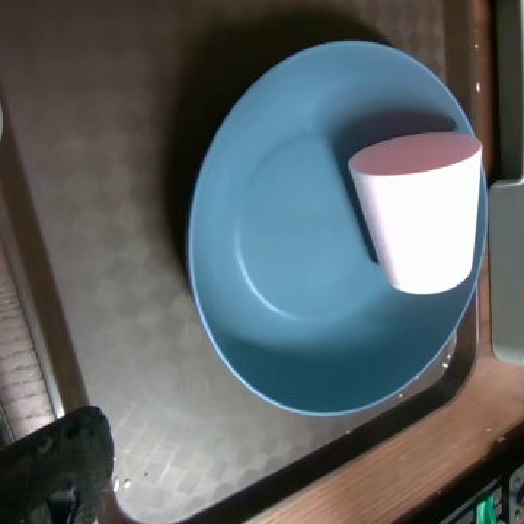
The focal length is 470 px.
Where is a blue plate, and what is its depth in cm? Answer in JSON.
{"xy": [325, 339], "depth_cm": 30.8}
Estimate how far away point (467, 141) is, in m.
0.271
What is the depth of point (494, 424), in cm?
45.5
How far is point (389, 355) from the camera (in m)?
0.308
